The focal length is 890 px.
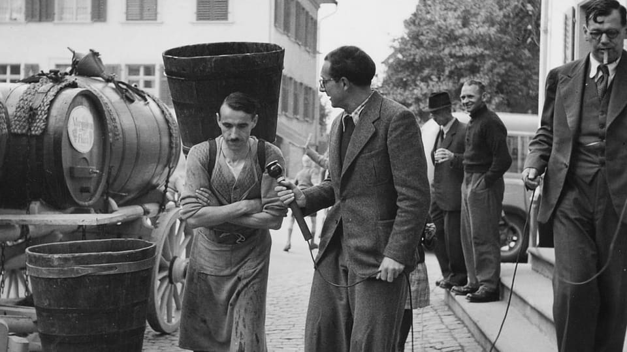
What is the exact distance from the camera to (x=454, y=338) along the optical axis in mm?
7297

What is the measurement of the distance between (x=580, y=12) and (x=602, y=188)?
4.78 metres

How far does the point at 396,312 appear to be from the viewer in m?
4.19

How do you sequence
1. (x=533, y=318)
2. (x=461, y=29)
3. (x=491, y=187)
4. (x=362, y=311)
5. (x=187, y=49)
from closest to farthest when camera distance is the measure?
(x=362, y=311) < (x=187, y=49) < (x=533, y=318) < (x=491, y=187) < (x=461, y=29)

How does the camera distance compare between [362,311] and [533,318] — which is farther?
[533,318]

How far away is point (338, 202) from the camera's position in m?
4.34

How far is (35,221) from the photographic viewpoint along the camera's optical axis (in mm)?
5930

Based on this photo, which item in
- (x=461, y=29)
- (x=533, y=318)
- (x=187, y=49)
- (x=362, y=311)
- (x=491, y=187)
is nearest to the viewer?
(x=362, y=311)

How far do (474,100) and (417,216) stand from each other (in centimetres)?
438

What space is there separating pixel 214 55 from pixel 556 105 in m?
1.98

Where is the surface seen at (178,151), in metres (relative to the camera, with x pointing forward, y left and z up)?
(8.49, 1.29, 0.23)

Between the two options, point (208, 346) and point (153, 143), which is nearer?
point (208, 346)

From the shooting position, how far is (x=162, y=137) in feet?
26.6

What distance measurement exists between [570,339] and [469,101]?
3946mm

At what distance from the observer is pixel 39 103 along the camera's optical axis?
6.26 m

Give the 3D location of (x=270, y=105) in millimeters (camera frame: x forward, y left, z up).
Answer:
(4961, 238, 391)

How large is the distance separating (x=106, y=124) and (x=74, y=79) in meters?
0.43

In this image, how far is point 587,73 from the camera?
458cm

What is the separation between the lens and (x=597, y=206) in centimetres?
441

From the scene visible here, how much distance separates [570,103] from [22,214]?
12.3ft

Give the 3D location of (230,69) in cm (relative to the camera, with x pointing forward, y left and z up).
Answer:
(479, 44, 57)

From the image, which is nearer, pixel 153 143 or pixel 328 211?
pixel 328 211

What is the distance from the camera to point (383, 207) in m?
4.16
